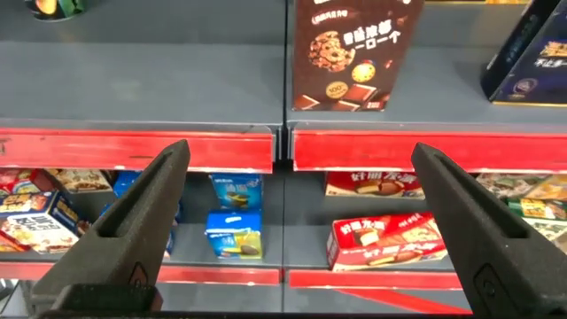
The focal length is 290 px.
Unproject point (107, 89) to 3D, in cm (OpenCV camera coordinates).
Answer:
(-19.2, -7.7, 31.9)

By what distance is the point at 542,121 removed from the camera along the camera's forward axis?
0.27 metres

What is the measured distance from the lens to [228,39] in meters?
0.39

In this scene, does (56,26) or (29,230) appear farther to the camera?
(29,230)

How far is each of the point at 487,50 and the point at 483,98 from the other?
0.313 feet

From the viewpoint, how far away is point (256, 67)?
1.163 feet

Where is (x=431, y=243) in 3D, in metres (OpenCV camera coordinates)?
(0.274, 0.154, 0.526)

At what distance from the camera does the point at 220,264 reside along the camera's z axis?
599 millimetres

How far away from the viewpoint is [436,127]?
0.27 meters

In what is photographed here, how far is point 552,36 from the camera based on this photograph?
23.7cm

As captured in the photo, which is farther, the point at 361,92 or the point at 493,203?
the point at 361,92

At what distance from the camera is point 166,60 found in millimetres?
354

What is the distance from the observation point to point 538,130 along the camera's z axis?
0.27 meters

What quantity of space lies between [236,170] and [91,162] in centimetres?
15.1

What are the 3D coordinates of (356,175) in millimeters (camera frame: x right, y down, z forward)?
(164, 36, 635)

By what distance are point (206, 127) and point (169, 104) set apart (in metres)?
0.05

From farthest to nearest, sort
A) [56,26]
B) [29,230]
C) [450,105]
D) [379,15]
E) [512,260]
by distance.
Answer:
[29,230], [56,26], [450,105], [379,15], [512,260]

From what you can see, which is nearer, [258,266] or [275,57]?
[275,57]

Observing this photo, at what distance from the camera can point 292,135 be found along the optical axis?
0.918ft

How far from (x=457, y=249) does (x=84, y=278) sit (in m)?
0.10

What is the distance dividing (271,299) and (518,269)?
844 mm

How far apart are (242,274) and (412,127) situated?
0.48 metres

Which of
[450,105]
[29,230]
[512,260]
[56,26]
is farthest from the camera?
[29,230]
